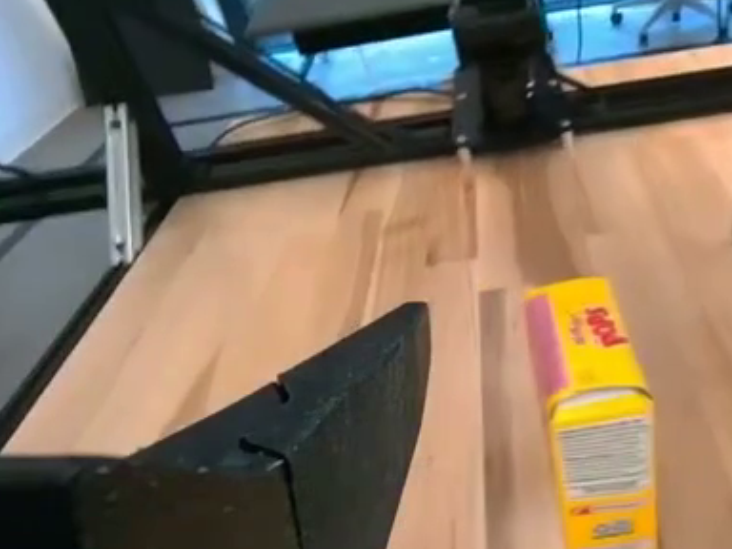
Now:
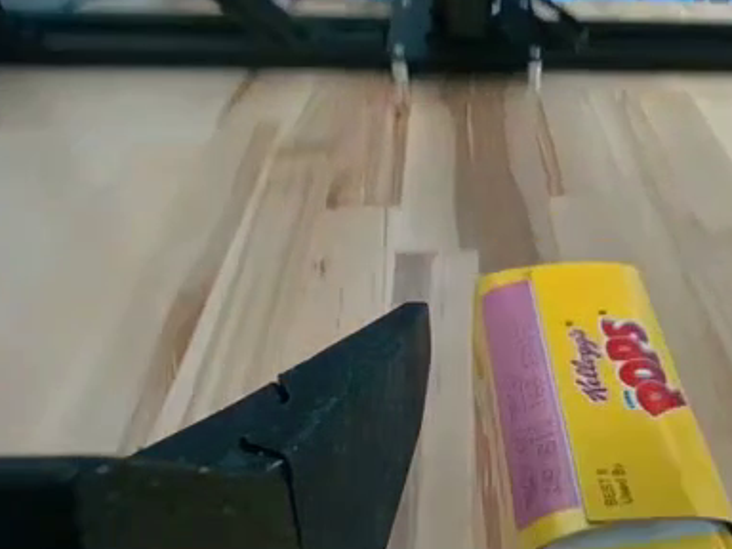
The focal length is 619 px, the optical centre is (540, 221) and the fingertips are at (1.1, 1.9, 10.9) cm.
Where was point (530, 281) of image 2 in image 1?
[548, 295]
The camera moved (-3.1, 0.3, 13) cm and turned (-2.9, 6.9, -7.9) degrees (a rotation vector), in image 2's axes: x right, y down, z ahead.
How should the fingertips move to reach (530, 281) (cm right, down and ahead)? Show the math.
Same point in image 1: (548, 295)
Lens distortion: small
With the camera's turn undone = (548, 295) rotated by (2.9, -6.9, 7.9) degrees = (465, 259)
Parallax in x = 465 - 530 = -65 px
Pixels from centre = 465 - 540 = -75 px
Depth = (focal length * move right - pixels from centre * move ahead) / parallax = (619 * (-3.1) - (-75) * 13) / (-65) = (-1918.9 - (-975)) / (-65) = -943.9 / (-65) = 14.5 cm
Right of the camera = (x - centre x) * depth / focal length = (530 - 540) * 14.5 / 619 = -0.2 cm
Down from the camera = (y - centre y) * depth / focal length = (281 - 221) * 14.5 / 619 = 1.4 cm
Offset = (right, down, depth) - fingertips = (-0.2, 1.4, 14.5) - (1.1, 1.9, 10.9) = (-1.3, -0.5, 3.6) cm
Between the fingers? no
